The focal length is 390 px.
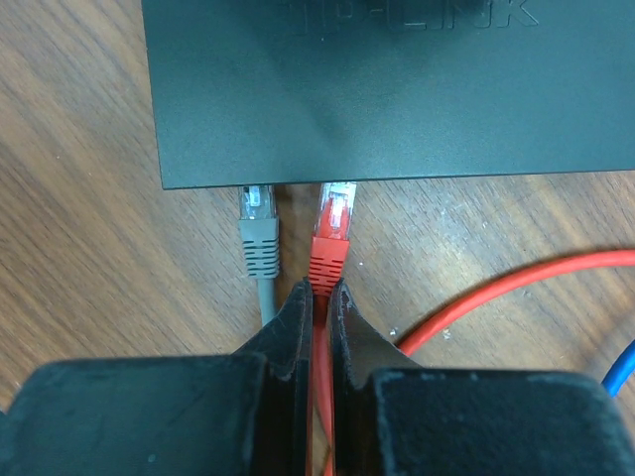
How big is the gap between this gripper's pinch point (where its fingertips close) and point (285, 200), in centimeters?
3.7

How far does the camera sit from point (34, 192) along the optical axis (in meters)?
0.148

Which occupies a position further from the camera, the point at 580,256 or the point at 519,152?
the point at 580,256

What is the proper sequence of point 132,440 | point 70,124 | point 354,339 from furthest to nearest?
point 70,124 > point 354,339 > point 132,440

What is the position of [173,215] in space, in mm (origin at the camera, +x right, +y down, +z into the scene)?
(-59, -11, 151)

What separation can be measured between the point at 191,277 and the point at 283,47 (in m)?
0.092

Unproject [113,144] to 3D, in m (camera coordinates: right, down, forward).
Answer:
(-0.080, -0.038, 0.145)

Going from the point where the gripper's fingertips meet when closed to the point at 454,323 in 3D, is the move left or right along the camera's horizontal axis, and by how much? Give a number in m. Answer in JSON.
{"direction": "right", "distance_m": 0.055}

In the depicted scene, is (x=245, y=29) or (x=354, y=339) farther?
(x=245, y=29)

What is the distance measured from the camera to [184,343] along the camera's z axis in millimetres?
161

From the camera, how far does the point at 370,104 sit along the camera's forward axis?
0.119 m

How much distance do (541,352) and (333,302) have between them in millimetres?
102

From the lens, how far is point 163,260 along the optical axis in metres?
0.154

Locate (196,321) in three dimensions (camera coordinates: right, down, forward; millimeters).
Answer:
(-52, 32, 159)

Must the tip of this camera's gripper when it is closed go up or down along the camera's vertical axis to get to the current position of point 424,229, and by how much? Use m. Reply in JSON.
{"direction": "up", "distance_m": 0.024}

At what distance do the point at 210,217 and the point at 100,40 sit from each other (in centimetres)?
7.4

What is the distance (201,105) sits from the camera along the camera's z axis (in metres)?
0.119

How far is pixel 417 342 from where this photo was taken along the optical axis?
0.157 meters

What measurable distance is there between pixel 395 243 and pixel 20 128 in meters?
0.148

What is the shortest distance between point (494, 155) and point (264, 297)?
94 millimetres

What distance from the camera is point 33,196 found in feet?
0.488

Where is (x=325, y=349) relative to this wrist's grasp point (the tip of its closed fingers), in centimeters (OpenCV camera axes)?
(0.2, 2.3, 0.0)

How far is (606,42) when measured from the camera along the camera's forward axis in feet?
0.380

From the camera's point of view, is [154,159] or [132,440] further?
[154,159]

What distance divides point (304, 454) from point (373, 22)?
0.114 metres

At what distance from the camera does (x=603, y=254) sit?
0.149m

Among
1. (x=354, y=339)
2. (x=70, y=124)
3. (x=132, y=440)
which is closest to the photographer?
(x=132, y=440)
